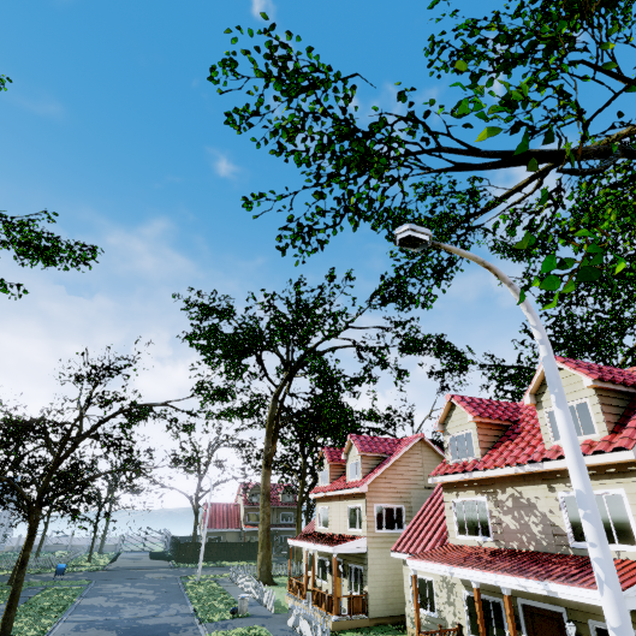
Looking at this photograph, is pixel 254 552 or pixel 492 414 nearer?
pixel 492 414

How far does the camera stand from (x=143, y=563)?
48697 millimetres

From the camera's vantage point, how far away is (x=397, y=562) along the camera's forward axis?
2108 centimetres

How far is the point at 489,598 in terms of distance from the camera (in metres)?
12.9

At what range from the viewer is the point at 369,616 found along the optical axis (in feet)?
64.1

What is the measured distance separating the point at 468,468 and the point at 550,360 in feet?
34.1

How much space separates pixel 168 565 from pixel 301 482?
61.9 feet

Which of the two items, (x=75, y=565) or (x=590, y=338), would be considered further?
(x=75, y=565)

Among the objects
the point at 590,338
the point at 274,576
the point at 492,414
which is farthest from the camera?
the point at 274,576

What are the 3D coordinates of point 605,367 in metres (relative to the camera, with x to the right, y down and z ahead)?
(9.65, 1.64, 12.40)

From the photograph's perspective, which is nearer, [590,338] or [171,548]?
[590,338]

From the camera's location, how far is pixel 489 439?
48.6 ft

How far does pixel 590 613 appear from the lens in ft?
32.3

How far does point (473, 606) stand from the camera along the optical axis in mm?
13558

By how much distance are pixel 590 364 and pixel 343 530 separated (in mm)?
17879

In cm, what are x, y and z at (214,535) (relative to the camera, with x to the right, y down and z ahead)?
(-1425, 3038, 5541)

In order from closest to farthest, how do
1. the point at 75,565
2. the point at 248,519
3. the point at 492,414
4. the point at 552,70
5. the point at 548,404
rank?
the point at 552,70 < the point at 548,404 < the point at 492,414 < the point at 75,565 < the point at 248,519

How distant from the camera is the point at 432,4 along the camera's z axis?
9116mm

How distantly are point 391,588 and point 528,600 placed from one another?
1083 centimetres

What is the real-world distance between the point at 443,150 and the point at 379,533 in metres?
21.1

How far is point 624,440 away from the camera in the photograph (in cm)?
947

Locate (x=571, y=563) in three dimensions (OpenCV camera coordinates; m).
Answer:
(6.69, 6.43, 9.90)

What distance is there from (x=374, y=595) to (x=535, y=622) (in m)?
10.8
